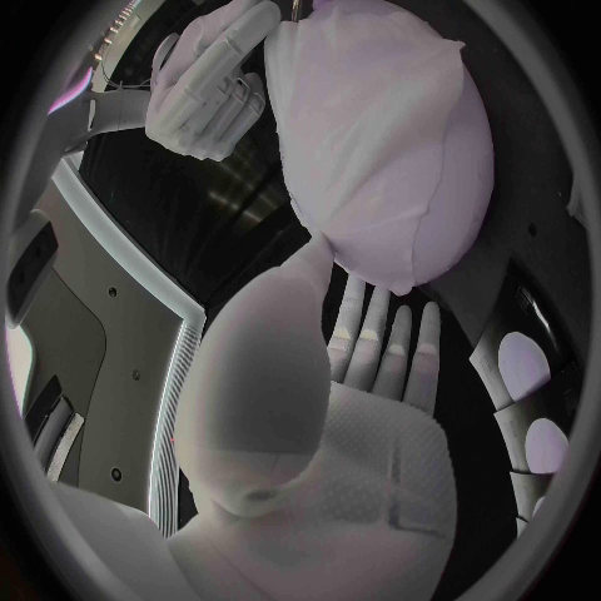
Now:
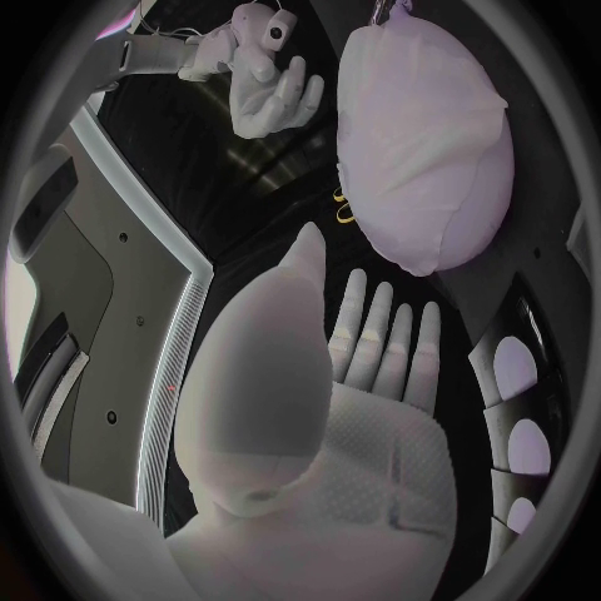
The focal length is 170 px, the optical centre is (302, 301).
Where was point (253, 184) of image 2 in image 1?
[236, 221]
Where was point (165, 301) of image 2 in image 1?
[160, 350]
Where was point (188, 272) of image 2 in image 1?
[180, 319]
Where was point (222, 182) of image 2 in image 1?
[204, 224]
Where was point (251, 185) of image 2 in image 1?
[233, 223]
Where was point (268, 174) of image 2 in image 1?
[249, 209]
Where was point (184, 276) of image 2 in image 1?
[176, 323]
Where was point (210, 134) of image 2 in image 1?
[188, 178]
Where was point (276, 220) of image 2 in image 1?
[261, 254]
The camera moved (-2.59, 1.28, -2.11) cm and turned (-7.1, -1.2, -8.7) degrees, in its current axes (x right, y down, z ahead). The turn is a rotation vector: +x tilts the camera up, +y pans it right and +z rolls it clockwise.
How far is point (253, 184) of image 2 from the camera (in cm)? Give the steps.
Same point in image 1: (236, 221)
Lens distortion: too large to triangulate
Depth ≈ 110.7 cm
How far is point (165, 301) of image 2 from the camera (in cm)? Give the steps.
Same point in image 1: (160, 350)
Lens distortion: too large to triangulate
Depth ≈ 114.2 cm
